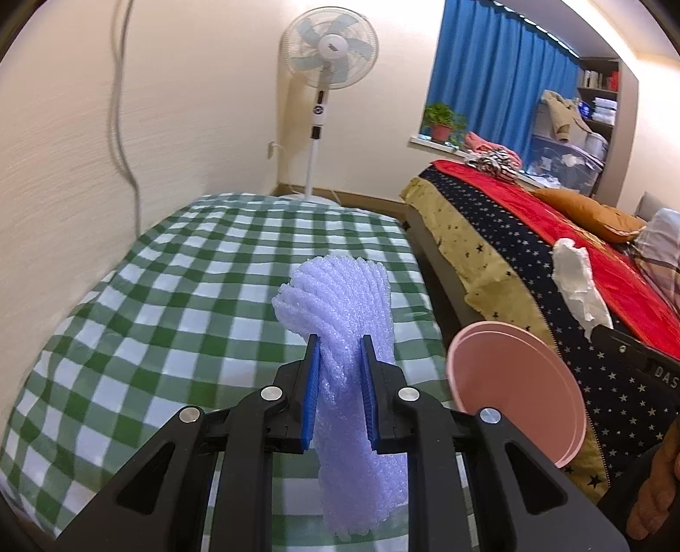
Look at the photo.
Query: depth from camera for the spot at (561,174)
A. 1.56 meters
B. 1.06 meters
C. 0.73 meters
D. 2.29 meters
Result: A.
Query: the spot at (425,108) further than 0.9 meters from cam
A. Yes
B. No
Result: A.
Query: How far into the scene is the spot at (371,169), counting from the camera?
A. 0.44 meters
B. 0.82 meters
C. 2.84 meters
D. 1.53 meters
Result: D.
